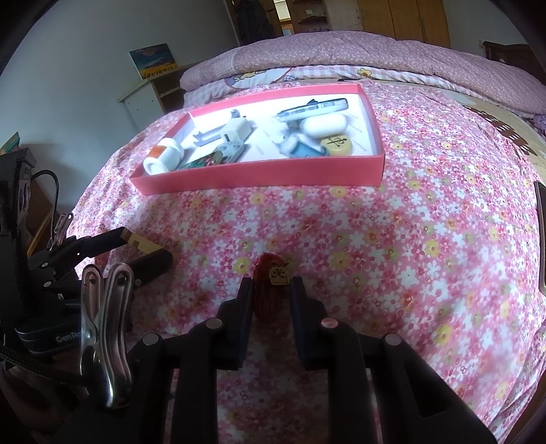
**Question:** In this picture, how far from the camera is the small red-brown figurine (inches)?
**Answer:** 4.6

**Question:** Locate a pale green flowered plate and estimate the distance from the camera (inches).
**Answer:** Not in this picture

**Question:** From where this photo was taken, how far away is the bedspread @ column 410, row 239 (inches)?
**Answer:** 4.8

